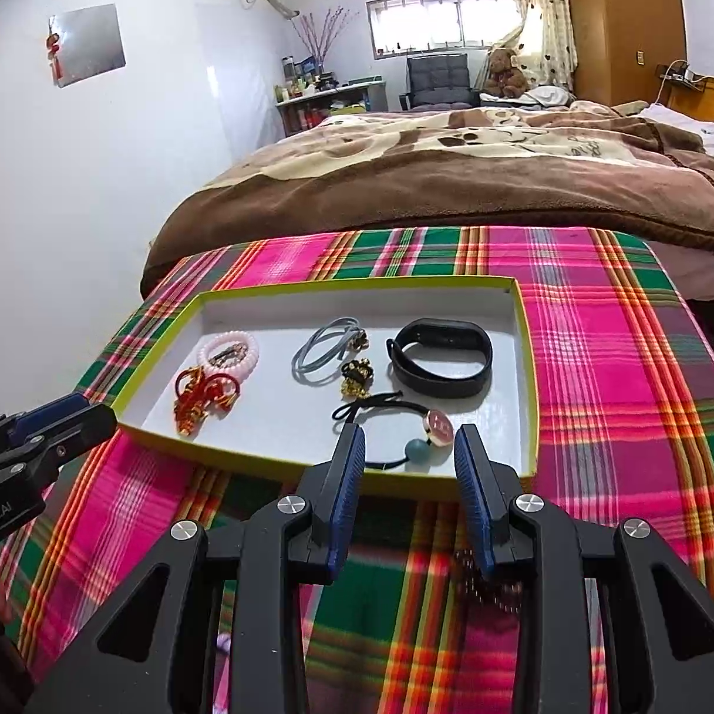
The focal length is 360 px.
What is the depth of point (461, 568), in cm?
14.0
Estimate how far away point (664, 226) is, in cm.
54.0
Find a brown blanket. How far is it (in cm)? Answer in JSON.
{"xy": [580, 166], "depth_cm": 69.4}
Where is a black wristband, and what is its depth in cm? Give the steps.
Pixel: (437, 333)
Endpoints: (389, 354), (492, 362)
Span in pixels = sqrt((492 - 389)**2 + (362 - 354)**2) = 103 px
True span ~ 6.6 cm
Depth = focal length * true span / span in pixels = 360 * 6.6 / 103 = 23.1 cm
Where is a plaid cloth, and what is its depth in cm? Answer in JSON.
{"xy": [642, 431], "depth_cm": 17.2}
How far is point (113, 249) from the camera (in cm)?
112.1
